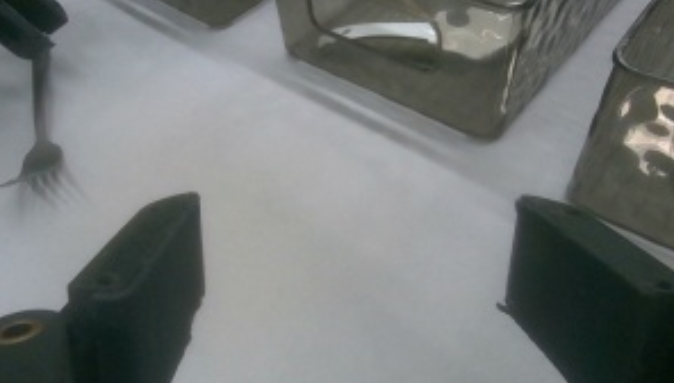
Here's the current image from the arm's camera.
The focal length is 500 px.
Query: How far away does the point at column 643, row 224 sit from the point where this was shot, in centimetres?
Result: Depth: 21.1 cm.
Query: Please report the distance between the lens and the point at column 167, row 74. Give it in centimetres.
Result: 32.2 cm or so.
Query: Tell me the distance between the point at column 292, row 1 and the point at column 395, row 229. Give it in centimetres.
Result: approx 14.6 cm
Query: Let me know the depth of the point at column 292, row 1. Give it in centimetres.
Result: The depth is 28.2 cm.
Query: please estimate depth for the point at column 1, row 58
Give it in centimetres.
Result: Its depth is about 35.3 cm.
Query: Is it more than 10 cm from the camera to the point at column 99, row 363? Yes or no?
Result: no
Query: Please report the distance between the lens and the point at column 456, row 226. Give it in centimetres.
Result: Roughly 22.7 cm.
Query: distance from camera to the point at column 395, row 229, in centimetres?
Result: It's roughly 22.9 cm from the lens.
